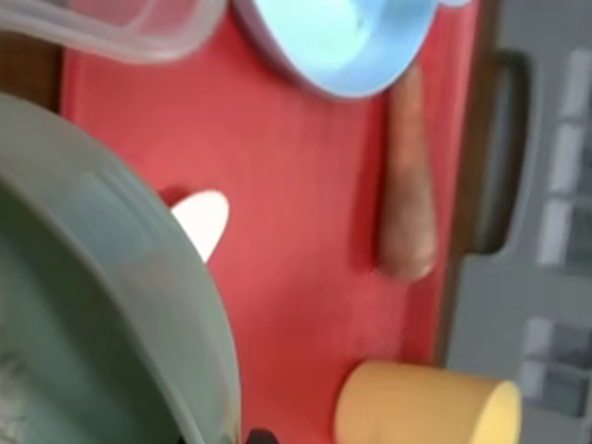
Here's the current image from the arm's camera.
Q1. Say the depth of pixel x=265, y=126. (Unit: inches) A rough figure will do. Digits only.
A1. 12

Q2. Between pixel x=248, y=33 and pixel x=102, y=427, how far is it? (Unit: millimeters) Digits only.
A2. 213

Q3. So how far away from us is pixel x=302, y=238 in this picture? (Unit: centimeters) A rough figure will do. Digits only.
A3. 35

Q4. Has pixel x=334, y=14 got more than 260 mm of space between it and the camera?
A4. Yes

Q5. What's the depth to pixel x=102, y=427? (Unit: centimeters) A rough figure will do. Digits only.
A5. 12

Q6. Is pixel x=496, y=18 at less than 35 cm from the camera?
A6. No

